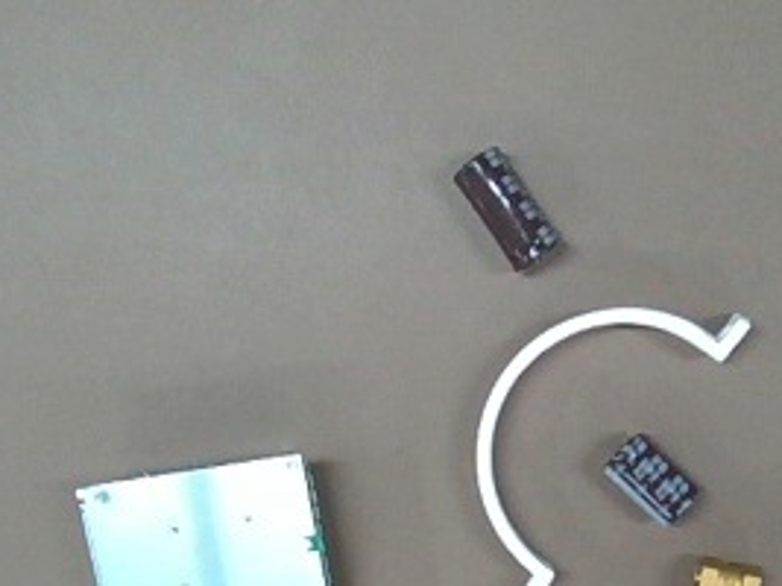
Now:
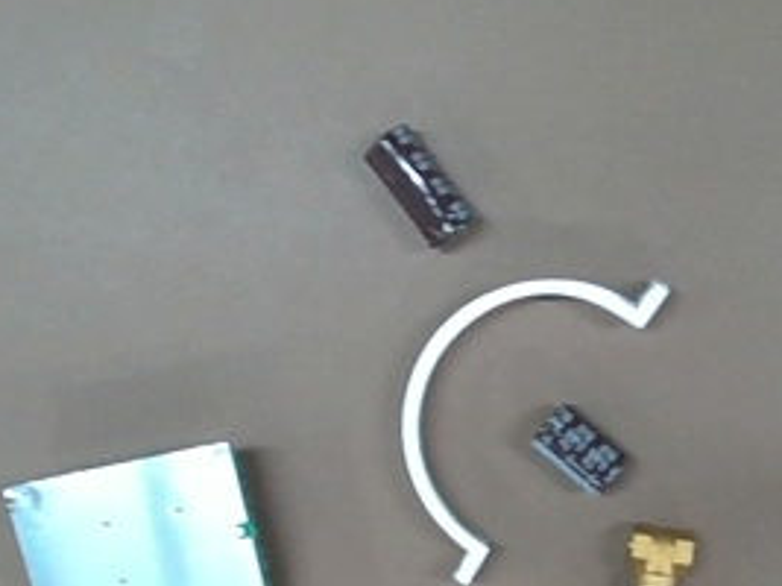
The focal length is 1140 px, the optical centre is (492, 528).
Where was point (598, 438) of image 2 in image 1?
[672, 469]
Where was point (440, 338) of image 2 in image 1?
[518, 361]
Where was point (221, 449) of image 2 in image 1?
[293, 461]
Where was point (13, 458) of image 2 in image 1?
[84, 459]
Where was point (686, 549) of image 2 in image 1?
[753, 585]
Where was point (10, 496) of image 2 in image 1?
[81, 497]
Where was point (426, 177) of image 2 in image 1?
[514, 200]
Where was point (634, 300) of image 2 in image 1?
[715, 333]
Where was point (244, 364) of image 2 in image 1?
[320, 377]
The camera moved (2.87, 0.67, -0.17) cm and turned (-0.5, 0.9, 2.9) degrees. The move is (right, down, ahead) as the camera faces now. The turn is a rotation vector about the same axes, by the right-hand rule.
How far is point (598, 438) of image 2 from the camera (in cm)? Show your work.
In image 1: (672, 469)
Lens distortion: small
Corrected for the turn = (672, 469) rotated by (0.5, -0.9, -2.9) degrees = (650, 451)
Shift in x = 650 - 598 = 52 px
Pixels from centre = 650 - 492 = 158 px
Depth = (focal length * move right - pixels from centre * move ahead) / shift = (1140 * 2.87 - 158 * (-0.17)) / 52 = (3271.8 - (-26.86)) / 52 = 3298.66 / 52 = 63.4 cm
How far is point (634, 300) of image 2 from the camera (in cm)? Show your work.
In image 1: (715, 333)
Lens distortion: small
Corrected for the turn = (715, 333) rotated by (0.5, -0.9, -2.9) degrees = (686, 313)
Shift in x = 686 - 634 = 52 px
Pixels from centre = 686 - 492 = 194 px
Depth = (focal length * move right - pixels from centre * move ahead) / shift = (1140 * 2.87 - 194 * (-0.17)) / 52 = (3271.8 - (-32.98)) / 52 = 3304.78 / 52 = 63.6 cm
